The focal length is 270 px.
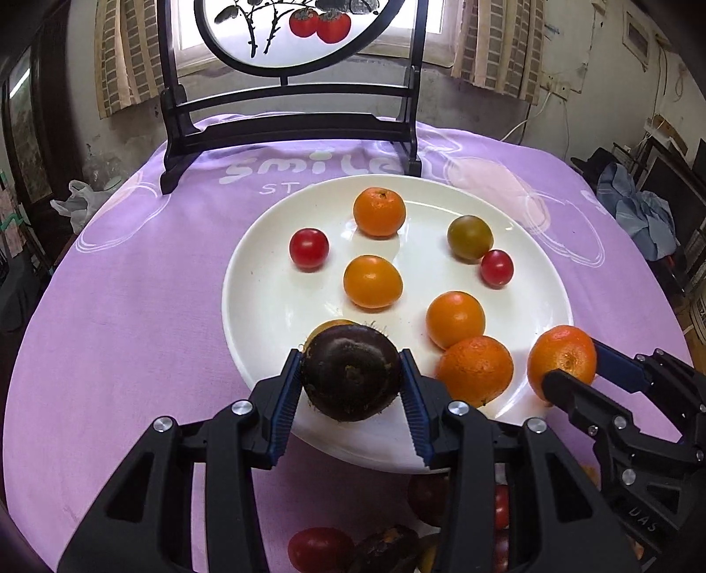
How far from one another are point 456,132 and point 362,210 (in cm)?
37.1

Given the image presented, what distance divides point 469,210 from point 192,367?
273 mm

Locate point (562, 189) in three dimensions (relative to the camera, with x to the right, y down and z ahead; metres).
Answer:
(0.370, -0.175, 0.338)

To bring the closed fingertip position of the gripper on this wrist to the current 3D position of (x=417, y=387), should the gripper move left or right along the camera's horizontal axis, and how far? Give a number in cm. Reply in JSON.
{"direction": "right", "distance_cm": 2.5}

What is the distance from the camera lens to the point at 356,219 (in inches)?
8.86

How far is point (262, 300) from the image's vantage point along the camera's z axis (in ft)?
0.598

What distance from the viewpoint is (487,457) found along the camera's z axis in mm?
54

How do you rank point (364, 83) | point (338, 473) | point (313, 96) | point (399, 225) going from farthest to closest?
point (313, 96), point (364, 83), point (399, 225), point (338, 473)

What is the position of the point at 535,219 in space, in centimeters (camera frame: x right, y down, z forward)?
(23.7, -9.1, 27.8)

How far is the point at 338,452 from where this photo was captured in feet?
0.343

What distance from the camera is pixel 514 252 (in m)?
0.215

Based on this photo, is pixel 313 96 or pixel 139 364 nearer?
pixel 139 364

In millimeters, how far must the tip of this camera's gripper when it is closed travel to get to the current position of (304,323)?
59

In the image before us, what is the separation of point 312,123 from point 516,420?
15.60 inches

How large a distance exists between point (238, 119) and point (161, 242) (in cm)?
21.9

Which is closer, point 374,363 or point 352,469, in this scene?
point 374,363

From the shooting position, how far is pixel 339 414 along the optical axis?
10.2 centimetres

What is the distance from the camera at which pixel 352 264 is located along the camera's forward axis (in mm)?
174

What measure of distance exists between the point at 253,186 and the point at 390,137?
0.200 metres

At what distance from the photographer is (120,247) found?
0.217m

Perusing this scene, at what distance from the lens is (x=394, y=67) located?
692 millimetres

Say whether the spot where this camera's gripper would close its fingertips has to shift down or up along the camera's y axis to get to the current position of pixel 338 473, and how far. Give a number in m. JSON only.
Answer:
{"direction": "down", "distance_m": 0.066}

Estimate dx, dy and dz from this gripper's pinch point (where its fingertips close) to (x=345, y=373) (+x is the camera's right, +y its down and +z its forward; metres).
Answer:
(-0.001, -0.002, -0.027)

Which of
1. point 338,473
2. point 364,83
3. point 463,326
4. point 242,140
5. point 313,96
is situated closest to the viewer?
point 338,473

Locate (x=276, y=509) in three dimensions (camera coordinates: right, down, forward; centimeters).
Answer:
(-4.0, 12.0, 10.8)

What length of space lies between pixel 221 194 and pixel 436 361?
28.0 centimetres

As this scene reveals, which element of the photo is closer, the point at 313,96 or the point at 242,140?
the point at 242,140
